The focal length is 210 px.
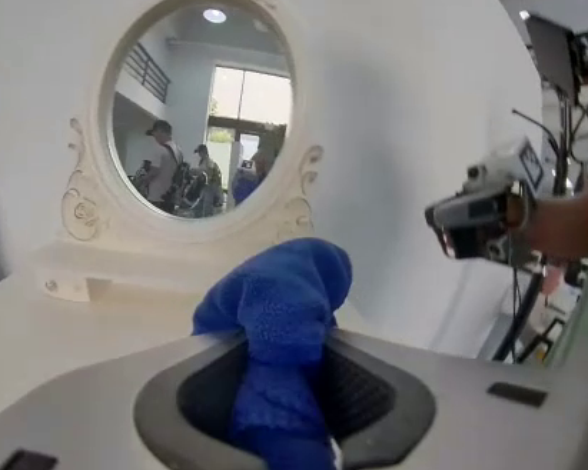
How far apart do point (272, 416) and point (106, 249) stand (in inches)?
23.30

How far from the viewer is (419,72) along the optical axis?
1.787 ft

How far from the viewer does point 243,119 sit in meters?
0.47

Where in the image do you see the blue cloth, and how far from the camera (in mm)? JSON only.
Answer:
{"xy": [282, 329], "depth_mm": 80}

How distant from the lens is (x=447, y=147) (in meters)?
0.65

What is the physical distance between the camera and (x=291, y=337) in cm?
7.8

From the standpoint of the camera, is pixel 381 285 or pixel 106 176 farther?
pixel 381 285

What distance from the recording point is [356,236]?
649 mm

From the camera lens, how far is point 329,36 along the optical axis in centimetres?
45.4

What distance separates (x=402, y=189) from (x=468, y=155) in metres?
0.37

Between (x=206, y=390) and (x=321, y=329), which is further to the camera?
(x=321, y=329)

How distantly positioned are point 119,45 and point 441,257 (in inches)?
48.48

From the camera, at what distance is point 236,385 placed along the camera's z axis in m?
0.08

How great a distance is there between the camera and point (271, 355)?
0.08m

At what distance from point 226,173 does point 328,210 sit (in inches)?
11.49

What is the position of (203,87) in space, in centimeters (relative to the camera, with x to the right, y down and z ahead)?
(-21.8, -36.2, 43.6)

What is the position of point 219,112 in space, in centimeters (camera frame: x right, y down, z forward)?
(-18.0, -30.1, 46.1)

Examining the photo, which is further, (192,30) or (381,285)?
(381,285)
